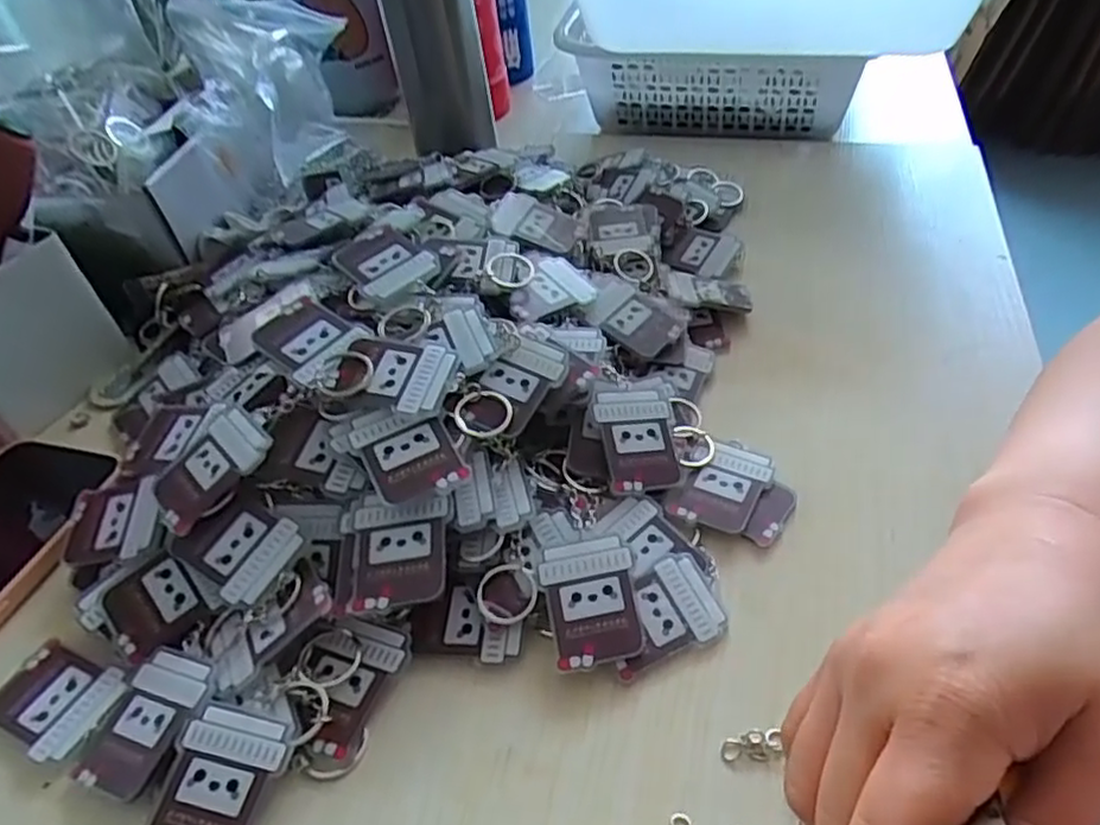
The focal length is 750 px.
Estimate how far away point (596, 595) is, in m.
0.308
